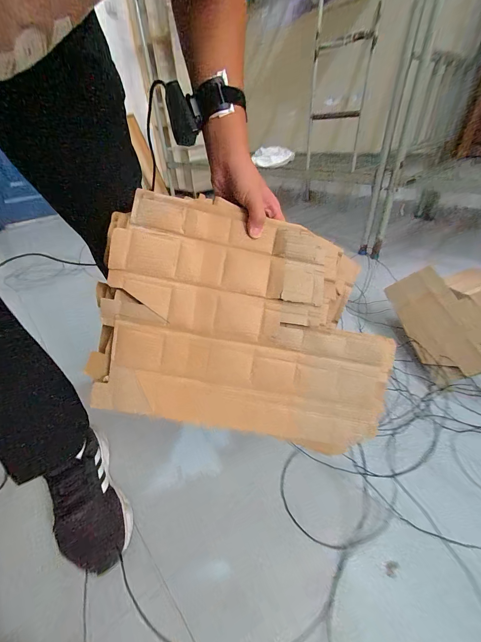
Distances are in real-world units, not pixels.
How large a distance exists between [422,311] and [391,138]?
31.93 inches

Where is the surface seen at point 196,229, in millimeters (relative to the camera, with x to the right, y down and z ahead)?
(-59, -122, 349)

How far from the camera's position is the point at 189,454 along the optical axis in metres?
0.620

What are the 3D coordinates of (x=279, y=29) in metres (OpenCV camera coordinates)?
(0.264, -1.989, 1.797)

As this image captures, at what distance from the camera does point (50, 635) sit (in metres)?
0.451

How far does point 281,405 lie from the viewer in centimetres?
37.0

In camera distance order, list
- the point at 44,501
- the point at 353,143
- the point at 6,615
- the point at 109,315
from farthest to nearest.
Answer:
the point at 353,143 → the point at 44,501 → the point at 6,615 → the point at 109,315

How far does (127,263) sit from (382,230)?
4.117 ft

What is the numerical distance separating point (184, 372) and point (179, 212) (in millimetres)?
214

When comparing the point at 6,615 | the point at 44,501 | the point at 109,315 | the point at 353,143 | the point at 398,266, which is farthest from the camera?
the point at 353,143

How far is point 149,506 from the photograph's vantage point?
1.786ft

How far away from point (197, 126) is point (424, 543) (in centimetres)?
77.7

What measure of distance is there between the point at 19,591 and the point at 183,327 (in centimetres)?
59.9

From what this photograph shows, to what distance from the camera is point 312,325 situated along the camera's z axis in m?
0.365

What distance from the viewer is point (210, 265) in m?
0.351

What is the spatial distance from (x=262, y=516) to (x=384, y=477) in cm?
25.3

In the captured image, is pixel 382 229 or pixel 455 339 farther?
pixel 382 229

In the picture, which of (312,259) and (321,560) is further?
(321,560)

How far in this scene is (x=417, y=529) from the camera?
0.486 meters

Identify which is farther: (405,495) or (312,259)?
(405,495)

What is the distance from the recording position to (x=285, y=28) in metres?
1.777

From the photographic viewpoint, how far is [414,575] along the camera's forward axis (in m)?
0.446

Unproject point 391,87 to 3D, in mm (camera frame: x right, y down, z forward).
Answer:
(608, -941, 1067)
